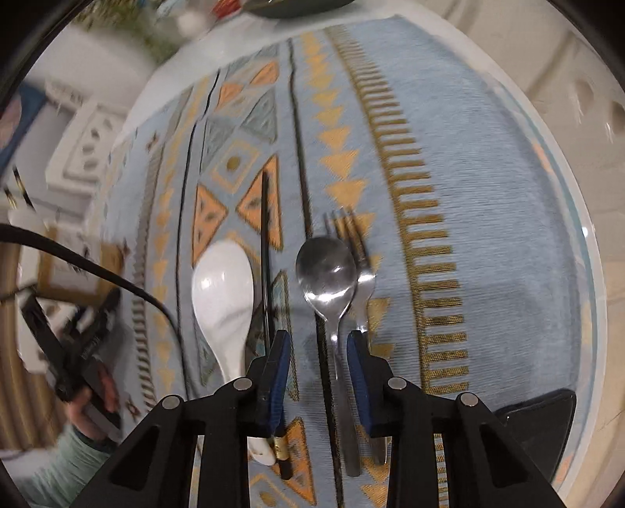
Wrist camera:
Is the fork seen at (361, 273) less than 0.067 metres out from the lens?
no
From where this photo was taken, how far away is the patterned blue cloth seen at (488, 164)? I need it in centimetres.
It's about 12.6 centimetres away.
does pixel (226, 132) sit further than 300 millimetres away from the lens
no
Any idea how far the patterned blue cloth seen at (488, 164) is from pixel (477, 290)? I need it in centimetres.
They're about 9.4 centimetres apart.
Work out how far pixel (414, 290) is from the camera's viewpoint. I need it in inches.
I'd estimate 5.3 inches.
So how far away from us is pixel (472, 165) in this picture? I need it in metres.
Looks like 0.130 metres.
